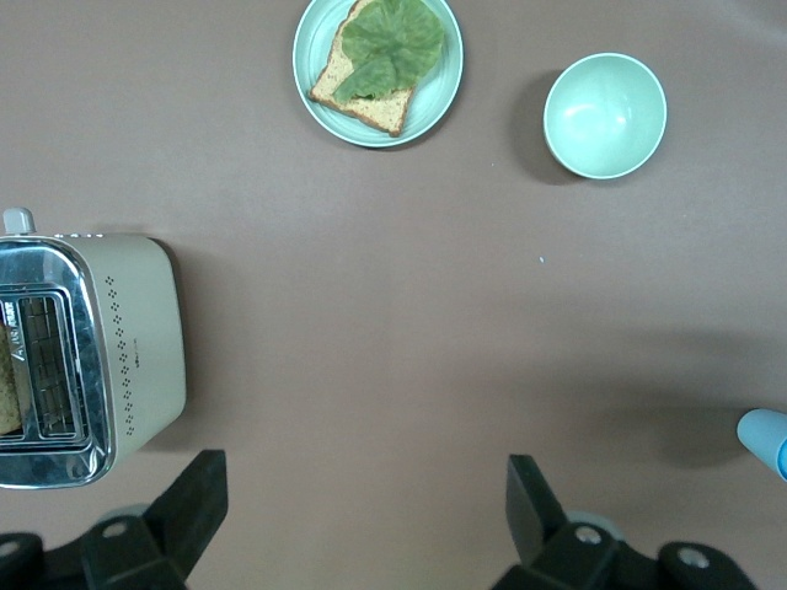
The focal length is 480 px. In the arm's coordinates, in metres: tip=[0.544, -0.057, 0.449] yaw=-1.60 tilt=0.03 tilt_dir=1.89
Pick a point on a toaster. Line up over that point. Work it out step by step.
Toaster: at (91, 347)
Going straight down, the gripper lands at: (400, 313)
Gap right in the image ≈ -0.291 m
Gap up in the image ≈ -0.005 m
Image right, in the arm's axes = (cos(yaw), sin(yaw)) = (cos(-1.60), sin(-1.60)) = (-0.029, -1.000)
Image up, in the arm's axes = (-sin(yaw), cos(yaw)) = (1.000, -0.029)
Move = gap right × image right + gap up × image up = -0.291 × (-0.029, -1.000) + (-0.005) × (1.000, -0.029) = (0.003, 0.291) m
New position = tip + move = (0.544, -0.057) + (0.003, 0.291) = (0.547, 0.234) m
Distance to move = √(0.003² + 0.291²) = 0.291 m
Lined up before the move (within 0.02 m)? 0.291 ≥ 0.02, so no
